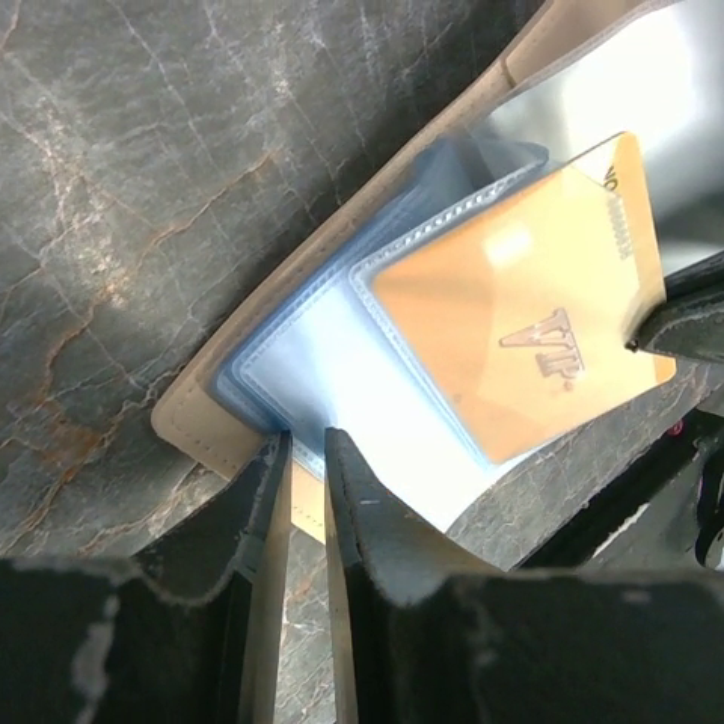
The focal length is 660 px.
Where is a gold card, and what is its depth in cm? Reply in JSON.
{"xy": [516, 302], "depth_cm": 13.4}
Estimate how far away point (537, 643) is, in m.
0.03
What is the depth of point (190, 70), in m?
0.11
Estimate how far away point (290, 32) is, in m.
0.12
